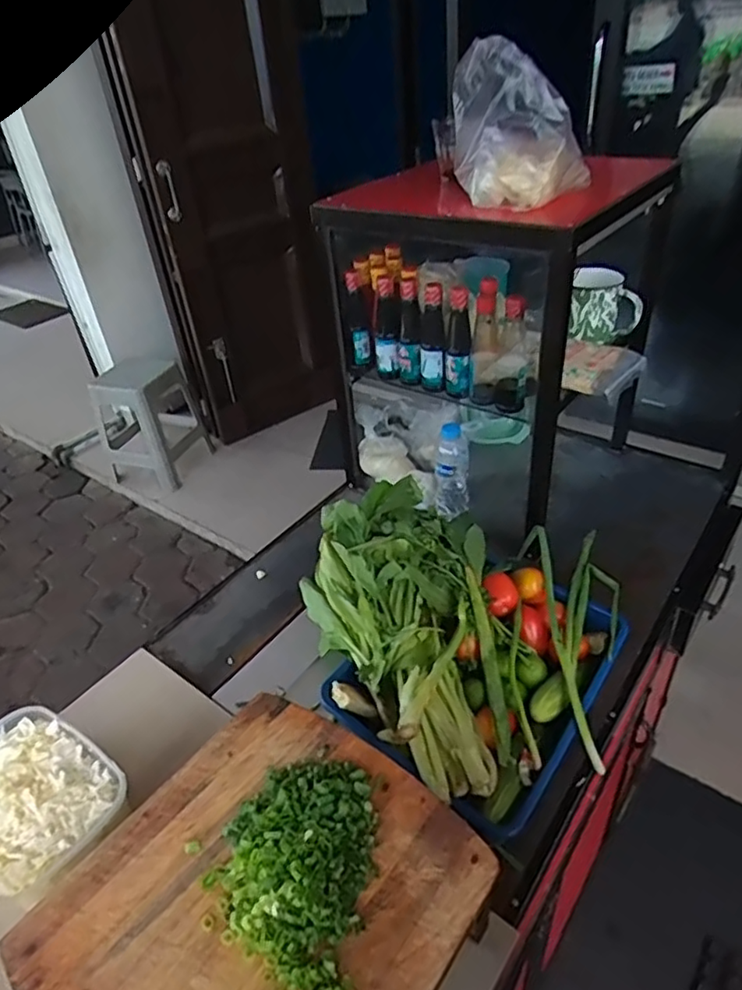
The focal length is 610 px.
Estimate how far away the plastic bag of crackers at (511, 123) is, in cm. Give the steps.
Edge pixels: (501, 36), (501, 208)
Actual size ≈ 20.9 cm
Size in the image = 208 - 36 = 172 px
Distance = focal length · actual size / size in the image = 610 · 20.9 / 172 = 74.1 cm
